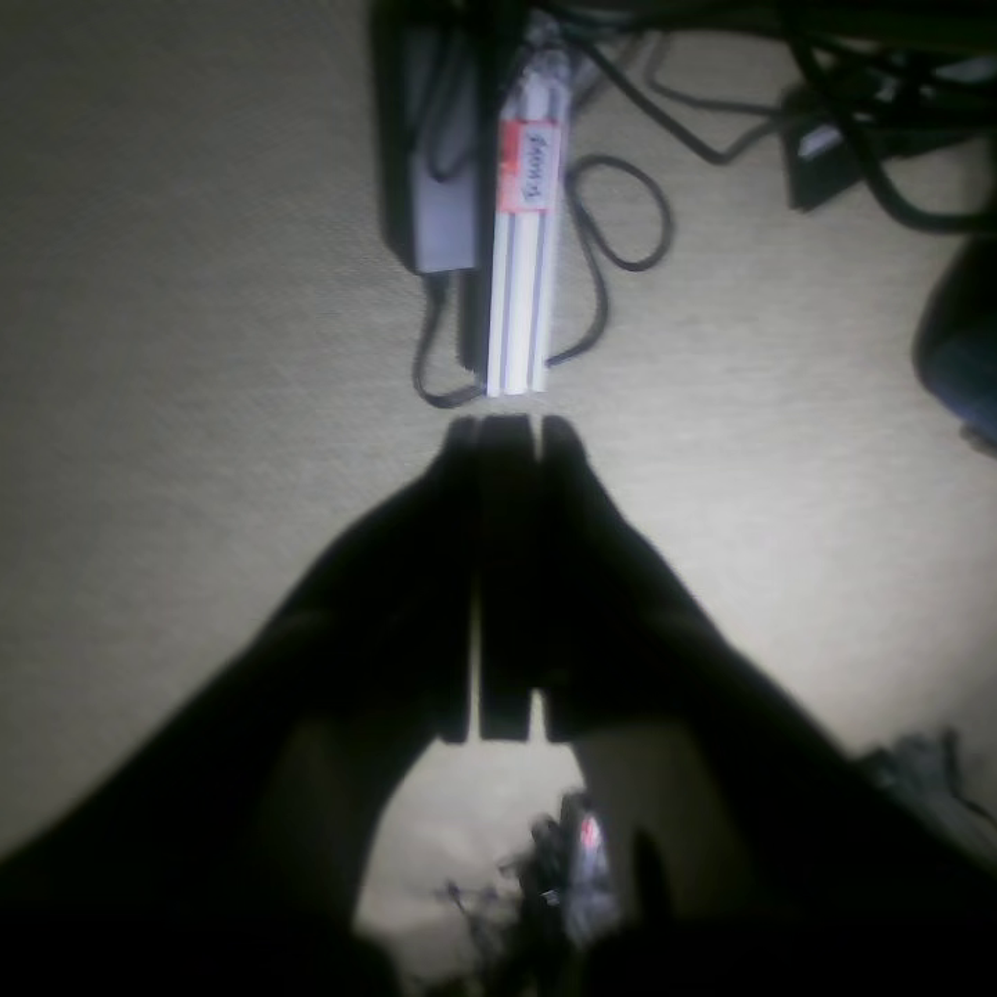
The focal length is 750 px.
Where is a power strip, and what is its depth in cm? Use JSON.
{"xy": [519, 265], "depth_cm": 69.8}
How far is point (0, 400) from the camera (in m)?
0.668
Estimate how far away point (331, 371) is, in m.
0.755
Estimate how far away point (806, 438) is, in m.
1.038
